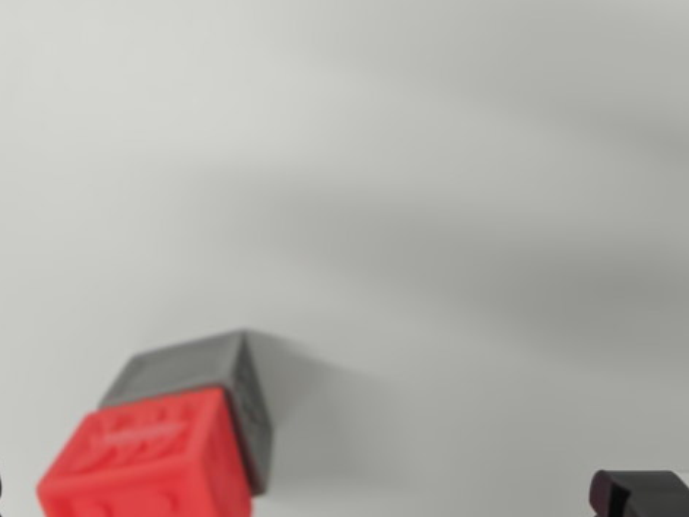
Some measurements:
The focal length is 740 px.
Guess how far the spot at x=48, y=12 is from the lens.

29.7 centimetres

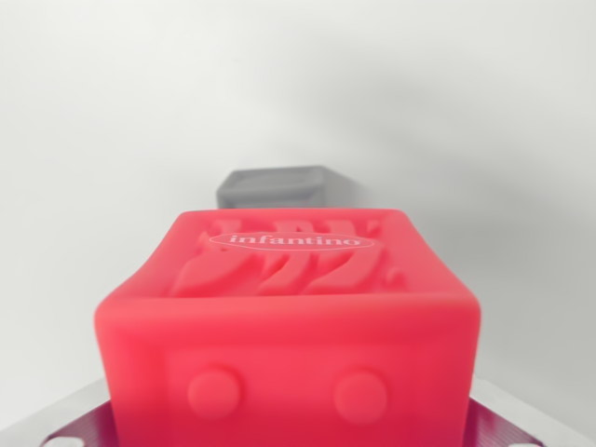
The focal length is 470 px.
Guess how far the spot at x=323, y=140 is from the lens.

27.4 centimetres

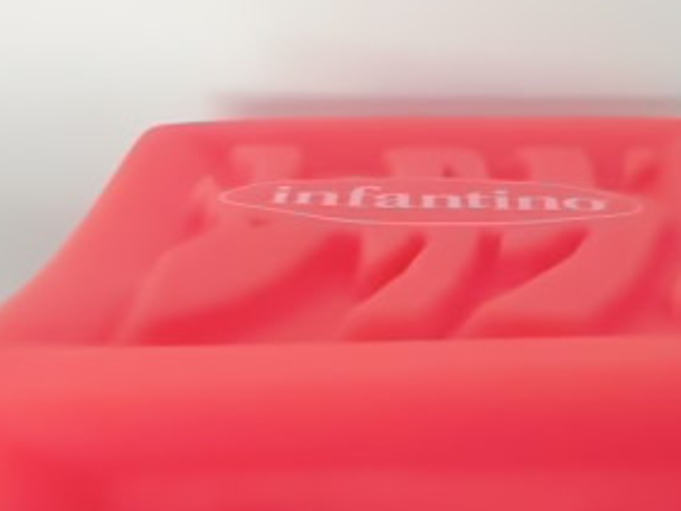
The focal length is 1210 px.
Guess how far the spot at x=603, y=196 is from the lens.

8.6 centimetres

